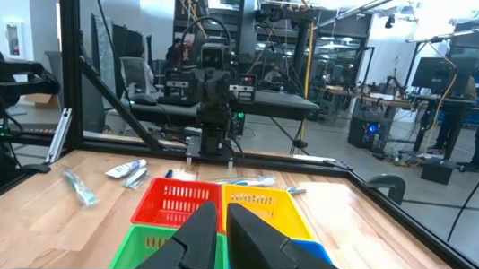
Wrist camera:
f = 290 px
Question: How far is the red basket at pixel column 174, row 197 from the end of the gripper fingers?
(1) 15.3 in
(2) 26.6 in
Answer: 1

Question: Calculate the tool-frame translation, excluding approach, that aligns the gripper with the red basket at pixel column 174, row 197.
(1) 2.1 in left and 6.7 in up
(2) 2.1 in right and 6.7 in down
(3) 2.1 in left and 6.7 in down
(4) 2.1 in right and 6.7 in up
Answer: 3

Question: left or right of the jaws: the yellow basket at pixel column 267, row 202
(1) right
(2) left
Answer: 1

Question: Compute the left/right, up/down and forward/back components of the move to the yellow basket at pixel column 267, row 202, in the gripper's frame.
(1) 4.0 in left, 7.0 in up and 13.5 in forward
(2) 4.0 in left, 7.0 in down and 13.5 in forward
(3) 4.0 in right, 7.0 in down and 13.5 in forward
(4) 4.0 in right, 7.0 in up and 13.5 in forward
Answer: 3

